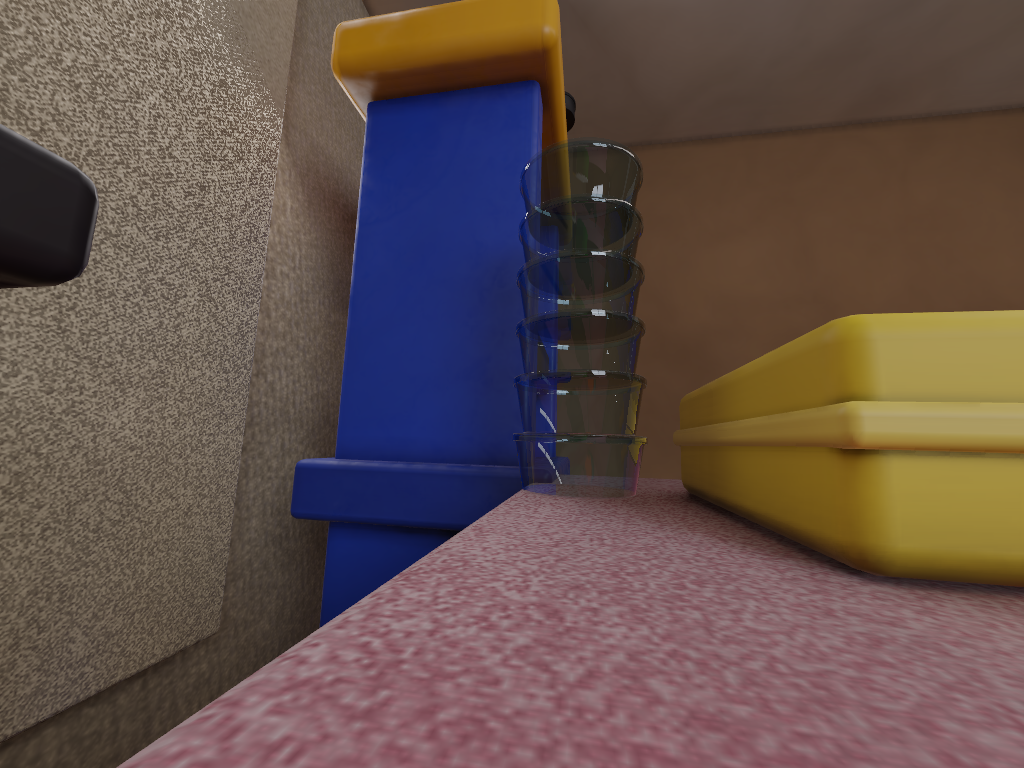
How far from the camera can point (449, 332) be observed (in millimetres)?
719

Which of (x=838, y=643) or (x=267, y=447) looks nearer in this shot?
(x=838, y=643)

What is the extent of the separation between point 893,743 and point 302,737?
0.118 m

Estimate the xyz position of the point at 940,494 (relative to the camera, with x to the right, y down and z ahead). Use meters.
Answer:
(0.191, 0.049, 0.179)

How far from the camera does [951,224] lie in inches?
66.20

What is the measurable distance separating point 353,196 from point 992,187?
2.545 meters

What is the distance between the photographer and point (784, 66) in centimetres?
155.0

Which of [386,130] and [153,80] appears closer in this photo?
[153,80]

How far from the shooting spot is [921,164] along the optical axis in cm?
173.7

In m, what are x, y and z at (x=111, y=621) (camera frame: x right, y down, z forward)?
(-0.576, 0.341, 0.580)

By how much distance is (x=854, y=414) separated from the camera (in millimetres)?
182

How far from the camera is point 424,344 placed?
2.377 ft

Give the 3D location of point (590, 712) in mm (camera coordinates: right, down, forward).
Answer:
(17, 72, 88)

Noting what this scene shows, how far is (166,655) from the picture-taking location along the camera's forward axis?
65.6cm

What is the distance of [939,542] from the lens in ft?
0.580

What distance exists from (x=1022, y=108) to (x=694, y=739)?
2.931 m

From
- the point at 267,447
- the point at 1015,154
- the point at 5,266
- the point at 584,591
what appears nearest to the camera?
the point at 5,266

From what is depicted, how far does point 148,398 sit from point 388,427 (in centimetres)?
36.2

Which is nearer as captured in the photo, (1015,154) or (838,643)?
(838,643)

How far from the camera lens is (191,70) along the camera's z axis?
2.277 ft

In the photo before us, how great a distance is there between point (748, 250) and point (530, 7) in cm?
152.2

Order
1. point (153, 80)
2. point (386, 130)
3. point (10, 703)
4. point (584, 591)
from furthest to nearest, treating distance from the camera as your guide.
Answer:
point (386, 130), point (153, 80), point (10, 703), point (584, 591)

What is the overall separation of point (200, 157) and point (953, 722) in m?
1.014
